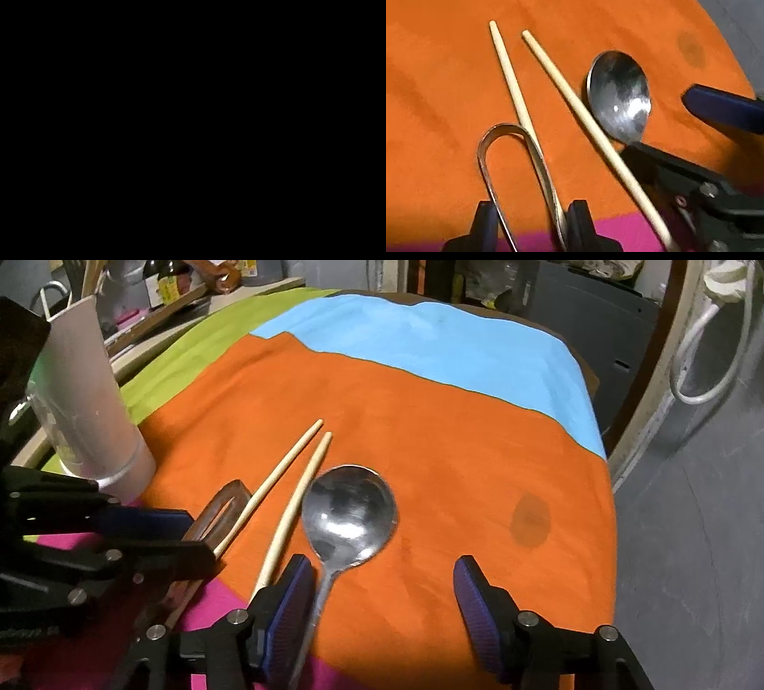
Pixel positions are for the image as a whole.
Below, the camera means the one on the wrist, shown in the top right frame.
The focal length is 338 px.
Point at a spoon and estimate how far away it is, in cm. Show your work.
Pixel: (619, 97)
Endpoints: (610, 50), (626, 144)
Apparent size = sqrt((626 - 610)^2 + (144 - 50)^2) = 95 px
Real size: about 4.6 cm
Depth = focal length * real size / apparent size = 338 * 4.6 / 95 = 16.4 cm
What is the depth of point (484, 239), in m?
0.09
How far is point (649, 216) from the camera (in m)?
0.14
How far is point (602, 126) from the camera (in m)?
0.15
